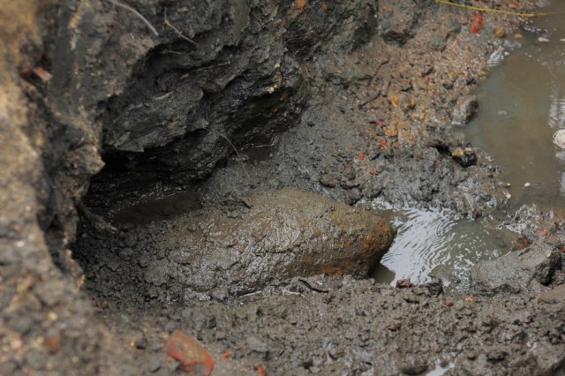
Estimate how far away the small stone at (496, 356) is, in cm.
329.5
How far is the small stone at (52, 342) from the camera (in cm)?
227.3
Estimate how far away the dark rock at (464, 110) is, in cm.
522.3
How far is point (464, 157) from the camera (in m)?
4.898
